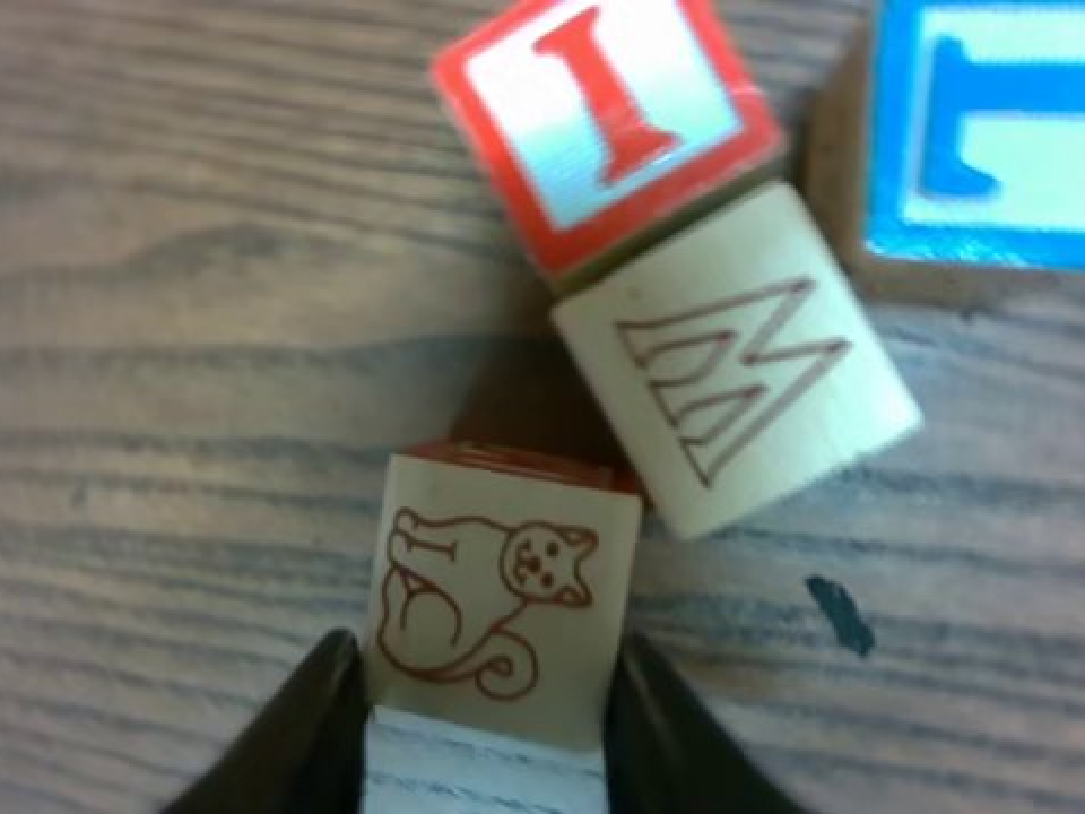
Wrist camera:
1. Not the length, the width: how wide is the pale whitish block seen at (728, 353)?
1.1 in.
